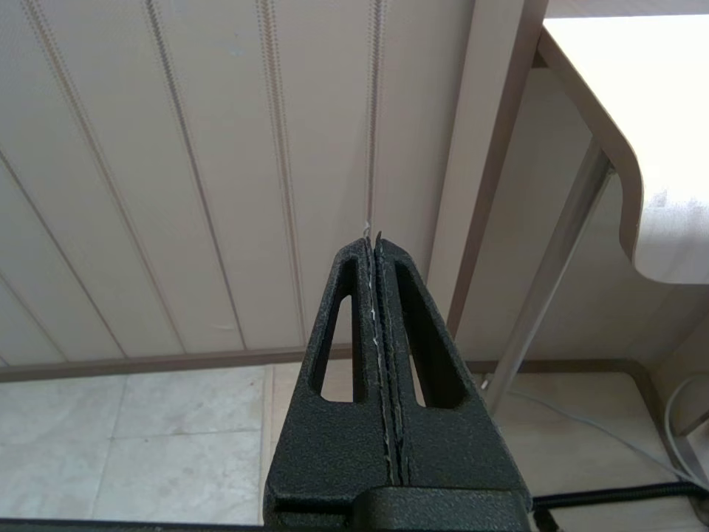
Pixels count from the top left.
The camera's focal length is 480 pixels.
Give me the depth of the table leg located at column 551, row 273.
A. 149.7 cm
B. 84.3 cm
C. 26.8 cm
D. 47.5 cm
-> D
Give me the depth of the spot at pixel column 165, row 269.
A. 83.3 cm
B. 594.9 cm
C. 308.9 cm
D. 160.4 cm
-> A
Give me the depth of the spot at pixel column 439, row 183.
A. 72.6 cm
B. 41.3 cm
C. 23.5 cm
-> A
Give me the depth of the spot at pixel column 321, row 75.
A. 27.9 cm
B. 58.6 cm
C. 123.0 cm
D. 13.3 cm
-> B
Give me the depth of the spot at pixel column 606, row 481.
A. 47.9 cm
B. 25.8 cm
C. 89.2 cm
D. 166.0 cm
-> C
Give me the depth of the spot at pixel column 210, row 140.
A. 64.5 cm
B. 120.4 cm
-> A
